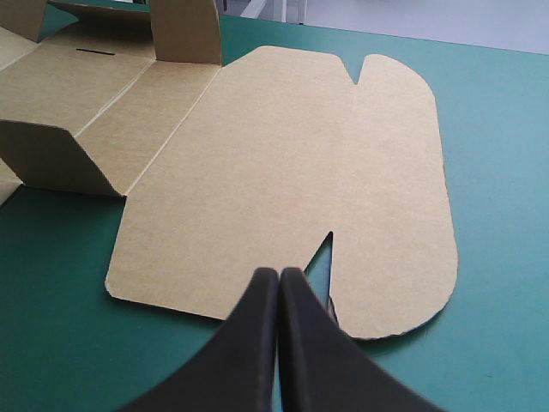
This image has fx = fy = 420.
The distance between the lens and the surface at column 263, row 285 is ten centimetres.
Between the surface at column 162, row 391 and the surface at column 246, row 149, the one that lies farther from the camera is the surface at column 246, row 149.
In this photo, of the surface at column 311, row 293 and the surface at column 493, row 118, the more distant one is the surface at column 493, row 118.
